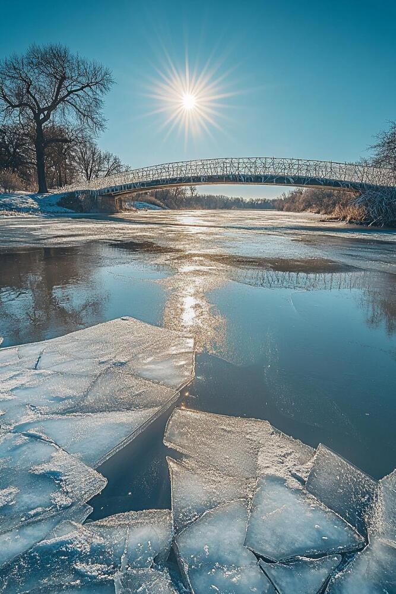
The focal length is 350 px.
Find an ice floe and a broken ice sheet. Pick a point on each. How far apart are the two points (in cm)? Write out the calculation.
Ice floe: pixel (295, 524), depth ≈ 148.4 cm
Broken ice sheet: pixel (231, 443), depth ≈ 162.9 cm
Difference across the image ≈ 37.9 cm
Depth difference = 162.9 − 148.4 = 14.5 cm
Straight-line distance = √(difference across the image² + depth difference²) = √(37.9² + 14.5²) = 40.6 cm
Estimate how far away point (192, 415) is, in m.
1.702
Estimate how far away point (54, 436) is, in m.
1.643
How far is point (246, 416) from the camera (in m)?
1.697
